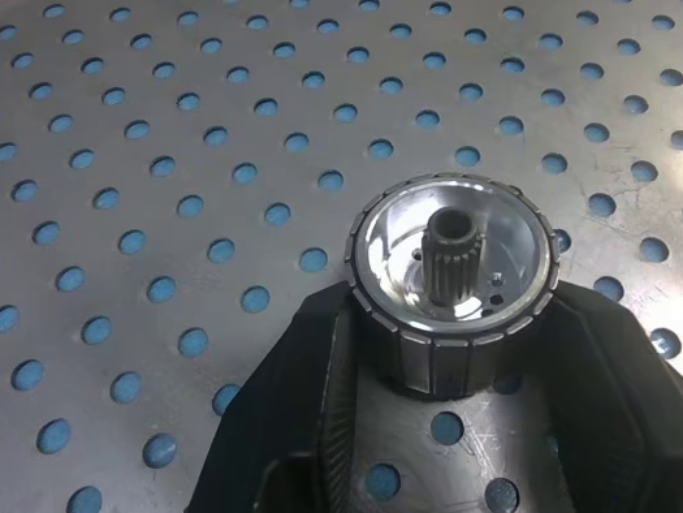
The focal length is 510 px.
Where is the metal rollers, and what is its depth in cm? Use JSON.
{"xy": [449, 280], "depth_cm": 9.1}
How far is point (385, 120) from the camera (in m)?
0.13
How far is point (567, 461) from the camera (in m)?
0.09
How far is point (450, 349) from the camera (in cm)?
8.8
